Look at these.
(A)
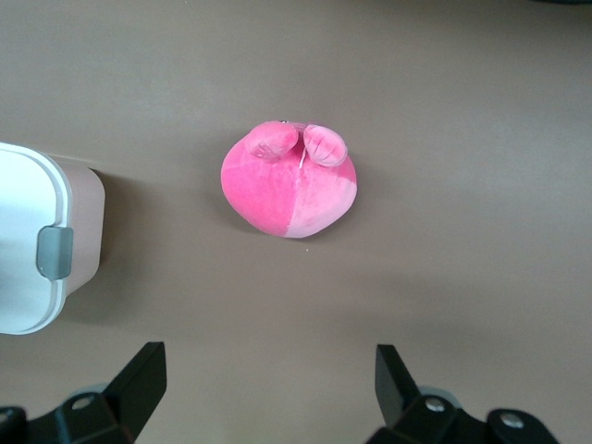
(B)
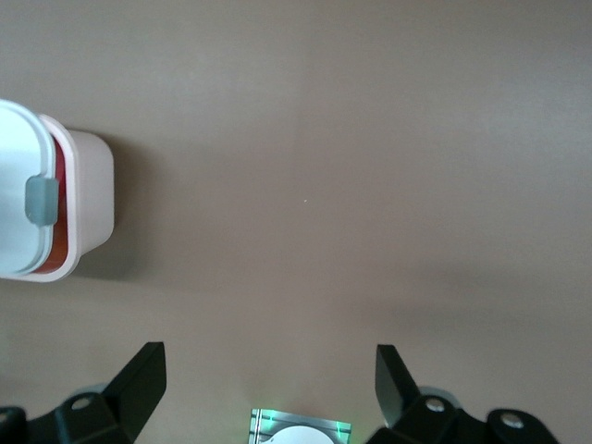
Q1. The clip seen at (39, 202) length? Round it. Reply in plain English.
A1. The longest side of the clip seen at (39, 202) is approximately 7 centimetres.

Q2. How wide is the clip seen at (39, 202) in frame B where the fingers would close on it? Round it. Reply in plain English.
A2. The real width of the clip seen at (39, 202) in frame B is roughly 4 centimetres.

